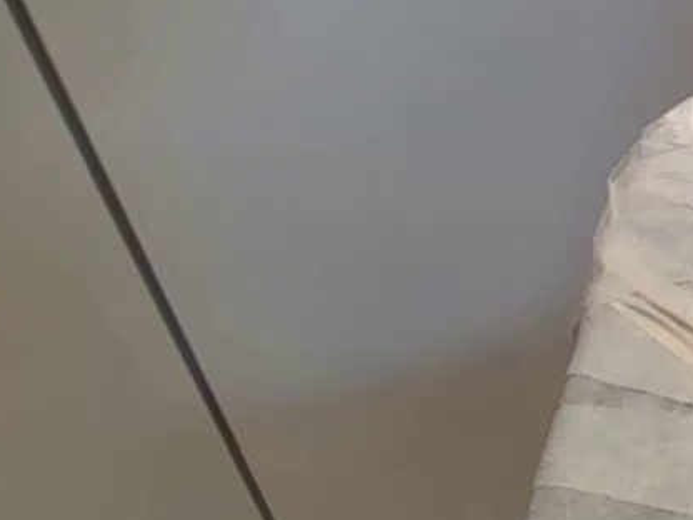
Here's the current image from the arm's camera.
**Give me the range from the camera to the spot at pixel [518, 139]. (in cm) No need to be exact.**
about 39 cm

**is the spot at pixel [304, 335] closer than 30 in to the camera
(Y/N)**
Y

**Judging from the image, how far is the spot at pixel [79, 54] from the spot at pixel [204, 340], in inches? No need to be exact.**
about 5 in

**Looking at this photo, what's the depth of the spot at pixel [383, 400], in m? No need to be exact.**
about 0.48 m

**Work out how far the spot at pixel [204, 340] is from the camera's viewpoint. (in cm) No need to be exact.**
about 43 cm

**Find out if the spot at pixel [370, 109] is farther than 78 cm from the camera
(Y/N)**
N

